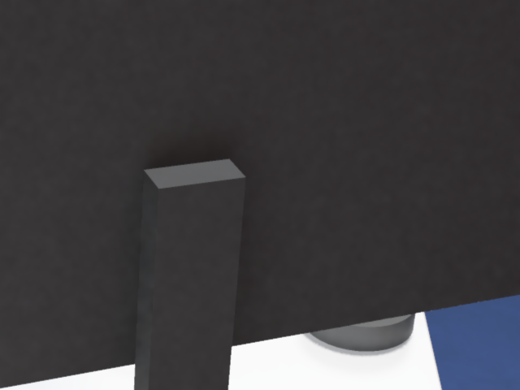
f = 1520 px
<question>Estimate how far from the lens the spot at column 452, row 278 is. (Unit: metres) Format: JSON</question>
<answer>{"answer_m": 1.041}</answer>
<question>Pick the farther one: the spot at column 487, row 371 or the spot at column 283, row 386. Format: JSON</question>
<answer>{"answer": "spot at column 487, row 371"}</answer>
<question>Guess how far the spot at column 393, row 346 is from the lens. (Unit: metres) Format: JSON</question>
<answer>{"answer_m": 1.261}</answer>
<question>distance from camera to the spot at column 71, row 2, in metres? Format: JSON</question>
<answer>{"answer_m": 0.828}</answer>
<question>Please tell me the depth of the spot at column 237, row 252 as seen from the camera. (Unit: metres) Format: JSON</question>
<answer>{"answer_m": 0.920}</answer>
